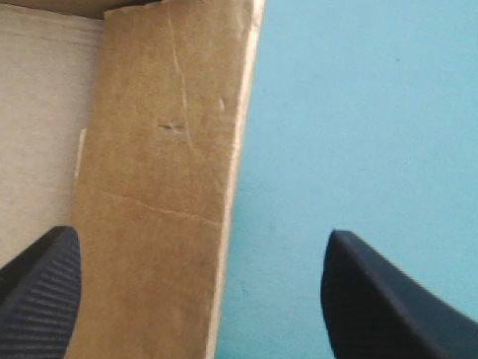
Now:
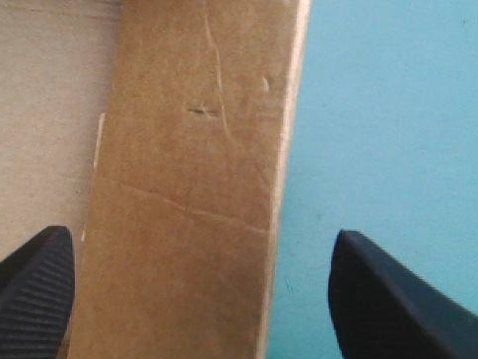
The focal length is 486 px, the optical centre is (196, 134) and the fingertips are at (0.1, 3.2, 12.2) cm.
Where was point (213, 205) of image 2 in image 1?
[178, 205]
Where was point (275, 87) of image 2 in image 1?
[229, 106]
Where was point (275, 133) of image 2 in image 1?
[228, 144]
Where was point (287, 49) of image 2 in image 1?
[238, 76]
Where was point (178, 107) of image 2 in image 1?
[150, 123]
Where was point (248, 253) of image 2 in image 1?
[205, 242]
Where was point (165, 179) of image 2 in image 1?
[138, 184]
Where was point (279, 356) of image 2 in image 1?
[234, 354]
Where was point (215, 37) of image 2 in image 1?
[181, 65]
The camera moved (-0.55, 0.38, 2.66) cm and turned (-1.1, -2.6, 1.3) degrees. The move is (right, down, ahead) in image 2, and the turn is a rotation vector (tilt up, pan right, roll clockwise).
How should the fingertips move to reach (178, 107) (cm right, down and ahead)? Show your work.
In image 1: (150, 123)
Lens distortion: small
Without the rotation = (150, 123) rotated by (1.1, 2.6, -1.3) degrees = (172, 115)
Parallax in y = 115 - 107 = 8 px, too small to triangulate
Depth by eye ~ 17.1 cm
Right of the camera = (x - centre x) * depth / focal length = (178 - 196) * 17.1 / 486 = -0.6 cm
Down from the camera = (y - centre y) * depth / focal length = (107 - 134) * 17.1 / 486 = -1.0 cm
Offset = (right, down, depth) - fingertips = (-0.6, -1.0, 17.1) - (0.1, 3.2, 12.2) = (-0.7, -4.2, 4.9) cm
Between the fingers? no
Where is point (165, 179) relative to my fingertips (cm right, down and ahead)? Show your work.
In image 1: (138, 184)
Lens distortion: small
Without the rotation = (138, 184) rotated by (1.1, 2.6, -1.3) degrees = (161, 175)
Parallax in x = 161 - 165 = -4 px, too small to triangulate
Depth by eye ~ 17.1 cm
Right of the camera = (x - centre x) * depth / focal length = (165 - 196) * 17.1 / 486 = -1.1 cm
Down from the camera = (y - centre y) * depth / focal length = (179 - 134) * 17.1 / 486 = 1.6 cm
Offset = (right, down, depth) - fingertips = (-1.1, 1.6, 17.1) - (0.1, 3.2, 12.2) = (-1.2, -1.6, 4.9) cm
Between the fingers? no
